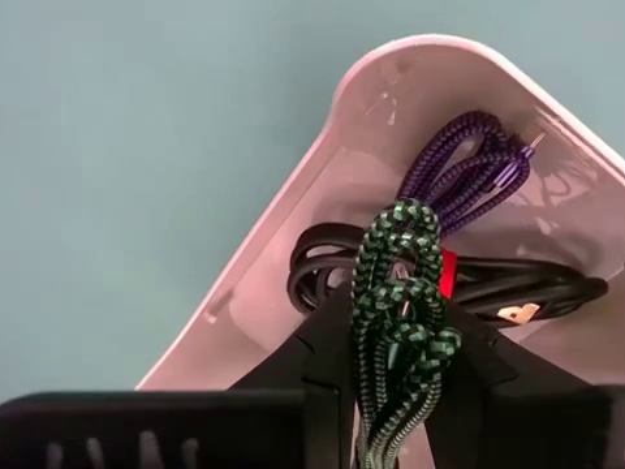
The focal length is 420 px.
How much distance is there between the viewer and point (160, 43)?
17.2 cm

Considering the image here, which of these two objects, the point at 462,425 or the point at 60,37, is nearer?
the point at 462,425

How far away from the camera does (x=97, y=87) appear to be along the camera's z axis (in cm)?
19.1

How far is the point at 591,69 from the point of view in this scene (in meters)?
0.13

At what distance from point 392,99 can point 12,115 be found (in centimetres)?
18.7

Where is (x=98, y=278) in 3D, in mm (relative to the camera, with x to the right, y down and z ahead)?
(-121, 25, 252)

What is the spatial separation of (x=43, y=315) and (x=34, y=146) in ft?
0.39

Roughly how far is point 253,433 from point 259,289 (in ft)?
0.60

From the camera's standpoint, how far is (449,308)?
8.5 centimetres

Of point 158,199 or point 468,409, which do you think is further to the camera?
point 158,199

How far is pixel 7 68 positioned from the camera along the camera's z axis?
0.21 meters

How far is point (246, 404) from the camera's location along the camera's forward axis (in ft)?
0.12

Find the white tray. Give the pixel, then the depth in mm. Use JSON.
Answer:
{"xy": [613, 313], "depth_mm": 153}

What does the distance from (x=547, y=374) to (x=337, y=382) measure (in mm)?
30

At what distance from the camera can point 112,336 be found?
10.78 inches

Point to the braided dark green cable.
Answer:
(395, 313)

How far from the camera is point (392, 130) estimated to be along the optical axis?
159 millimetres

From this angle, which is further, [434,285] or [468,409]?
[434,285]

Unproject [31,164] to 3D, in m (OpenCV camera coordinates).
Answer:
(-0.142, -0.036, 0.227)
